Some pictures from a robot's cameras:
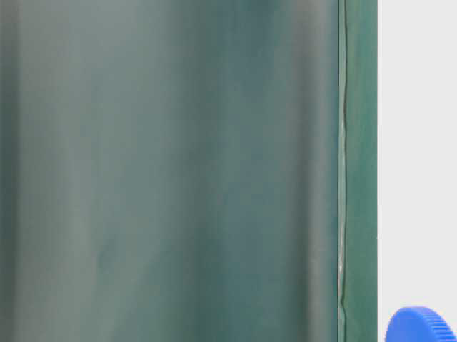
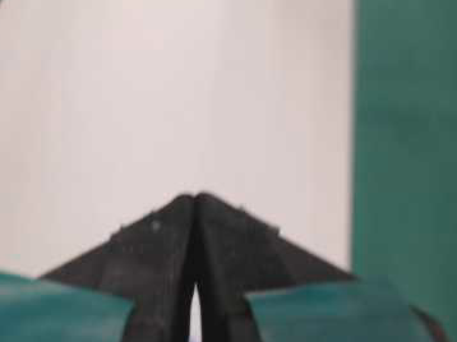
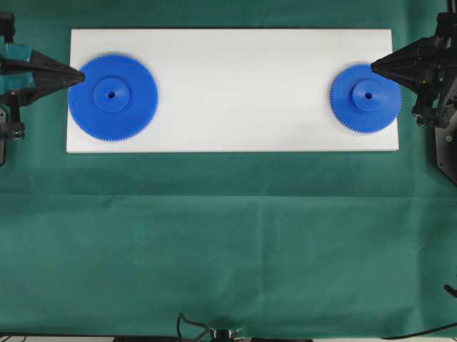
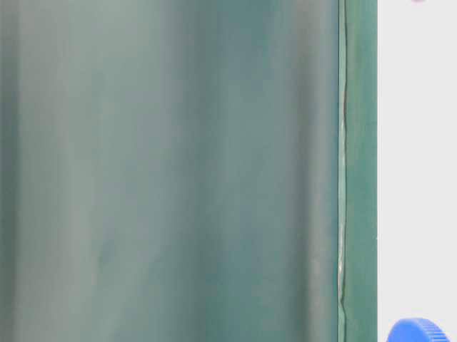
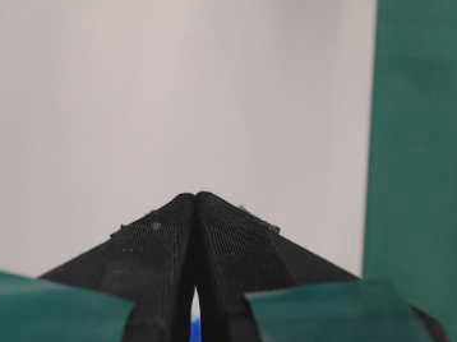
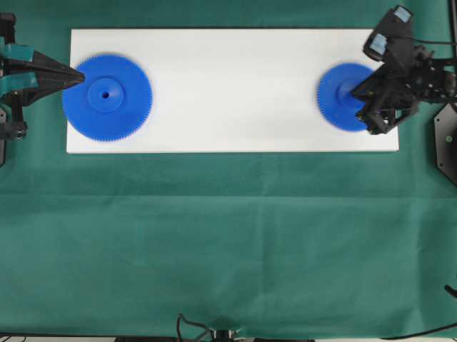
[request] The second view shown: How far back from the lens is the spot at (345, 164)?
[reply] Depth: 0.408 m.
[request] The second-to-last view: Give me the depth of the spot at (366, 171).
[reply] That's 0.381 m.
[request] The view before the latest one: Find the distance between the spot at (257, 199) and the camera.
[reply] Roughly 0.372 m.
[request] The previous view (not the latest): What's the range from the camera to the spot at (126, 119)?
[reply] Close to 0.393 m.
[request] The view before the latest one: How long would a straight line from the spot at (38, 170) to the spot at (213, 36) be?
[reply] Just about 0.118 m.
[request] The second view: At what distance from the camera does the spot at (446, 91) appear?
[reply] The spot at (446, 91) sits about 0.437 m away.
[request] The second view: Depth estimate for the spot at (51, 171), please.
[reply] I'd say 0.399 m.
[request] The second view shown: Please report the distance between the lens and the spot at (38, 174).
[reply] I'd estimate 0.397 m.
